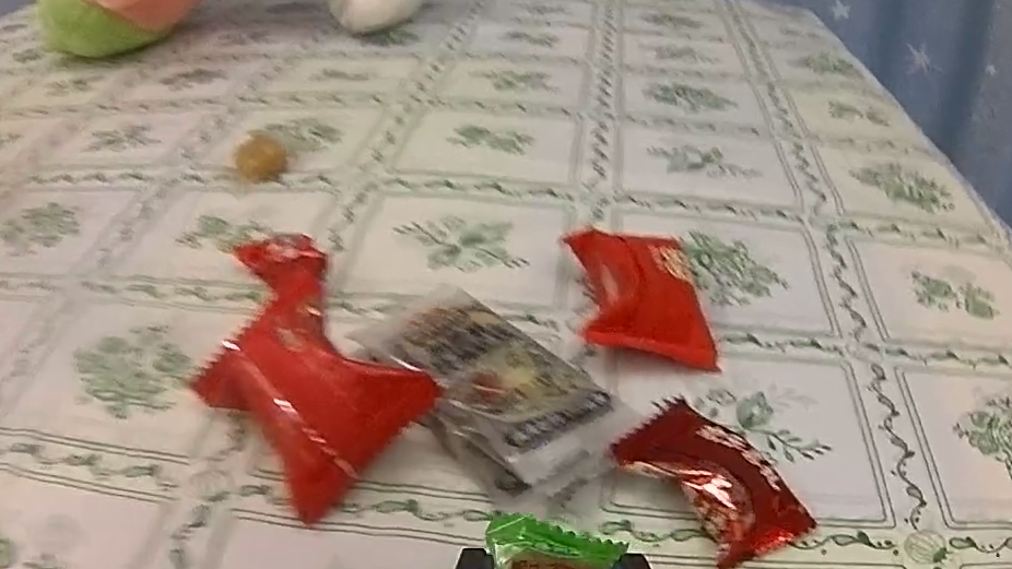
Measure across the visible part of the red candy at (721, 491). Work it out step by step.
Actual size: about 4.9 cm
Edge pixels: (652, 419), (774, 547)
Apparent size = sqrt((774 - 652)^2 + (547 - 419)^2) = 177 px
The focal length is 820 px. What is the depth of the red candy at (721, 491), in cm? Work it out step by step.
Depth = focal length * actual size / apparent size = 820 * 4.9 / 177 = 22.7 cm
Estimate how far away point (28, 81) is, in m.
0.474
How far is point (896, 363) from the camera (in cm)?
27.6
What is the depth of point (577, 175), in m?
0.364
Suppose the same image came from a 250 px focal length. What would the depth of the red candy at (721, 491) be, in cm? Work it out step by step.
Depth = focal length * actual size / apparent size = 250 * 4.9 / 177 = 6.9 cm
